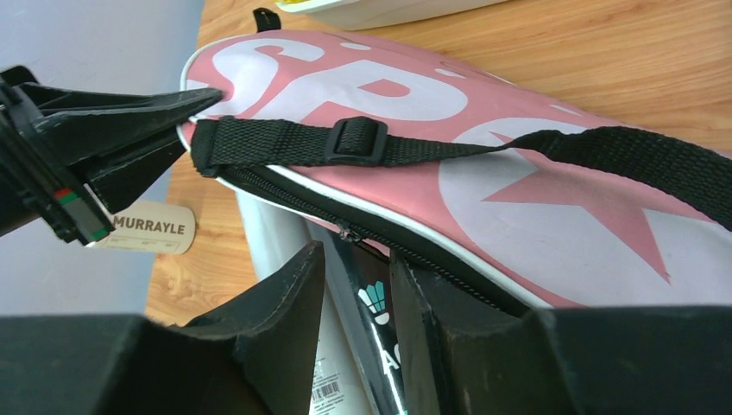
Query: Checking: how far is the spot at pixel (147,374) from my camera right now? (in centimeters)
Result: Around 3.6 centimeters
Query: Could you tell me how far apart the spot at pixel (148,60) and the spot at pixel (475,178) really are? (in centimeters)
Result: Around 68.1 centimeters
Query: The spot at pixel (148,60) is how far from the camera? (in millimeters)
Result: Around 624 millimeters
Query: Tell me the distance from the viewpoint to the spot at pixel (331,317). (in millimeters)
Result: Around 315 millimeters
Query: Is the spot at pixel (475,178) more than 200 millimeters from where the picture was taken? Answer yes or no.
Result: No
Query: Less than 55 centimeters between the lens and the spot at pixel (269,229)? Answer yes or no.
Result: Yes
